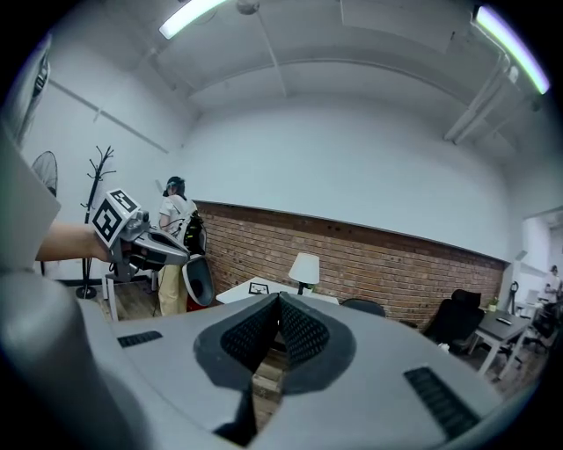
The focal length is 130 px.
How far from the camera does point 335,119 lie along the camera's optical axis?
115.8cm

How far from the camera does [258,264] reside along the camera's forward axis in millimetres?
1303

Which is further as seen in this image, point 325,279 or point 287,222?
point 287,222

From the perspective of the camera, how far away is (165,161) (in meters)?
1.623

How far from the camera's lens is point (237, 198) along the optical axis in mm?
1316

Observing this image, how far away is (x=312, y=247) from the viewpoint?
3.921ft

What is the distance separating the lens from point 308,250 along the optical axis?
1.201m

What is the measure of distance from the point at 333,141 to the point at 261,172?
79.3 centimetres

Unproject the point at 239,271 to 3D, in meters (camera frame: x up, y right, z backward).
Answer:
(-0.487, -0.443, -1.344)

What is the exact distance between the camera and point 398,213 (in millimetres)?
909

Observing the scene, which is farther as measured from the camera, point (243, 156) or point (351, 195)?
point (243, 156)

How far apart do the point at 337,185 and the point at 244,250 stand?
110.8 centimetres

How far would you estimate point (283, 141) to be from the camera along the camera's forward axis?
1.270 m

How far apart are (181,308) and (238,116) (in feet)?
8.136

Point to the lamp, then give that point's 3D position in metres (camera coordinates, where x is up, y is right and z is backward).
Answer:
(303, 270), at (-0.288, 0.146, -0.825)

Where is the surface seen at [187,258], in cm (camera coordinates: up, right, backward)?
(-6.2, -17.5, -21.5)

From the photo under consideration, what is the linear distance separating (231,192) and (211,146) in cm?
90.5

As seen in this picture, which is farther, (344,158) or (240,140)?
(240,140)
